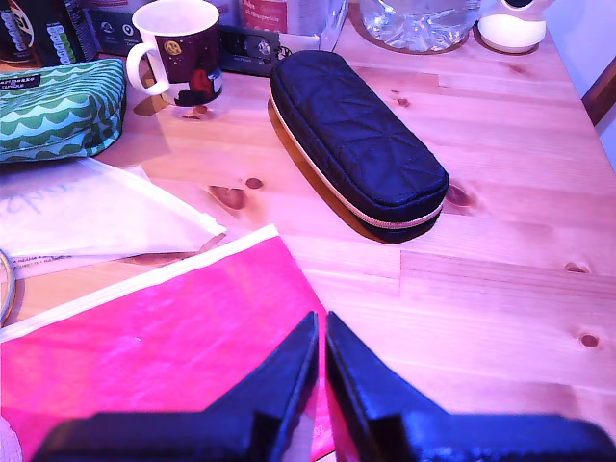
Question: Depth check: which is nearer the camera, the spot at column 55, row 36 or the spot at column 166, row 358? Answer in a sentence.
Answer: In the comparison between the spot at column 55, row 36 and the spot at column 166, row 358, the closer to the camera is the spot at column 166, row 358.

Question: Is the distance from the camera to the spot at column 535, row 192 smaller than the distance from the camera to the spot at column 560, row 72? Write 1 for yes and 0 for no.
Answer: 1

Question: Is the gap between the camera and the spot at column 563, row 117 smaller than 0.3 m? Write 1 for yes and 0 for no.
Answer: 0

Question: Where along the depth axis is the spot at column 546, row 351, counting from the camera? (in m) Answer in a sentence.
Answer: The camera's distance to the spot at column 546, row 351 comes out to 0.286 m.

Question: What's the range from the camera to the spot at column 143, row 295? (in m) Answer in a sentence.
Answer: The distance from the camera to the spot at column 143, row 295 is 0.294 m.

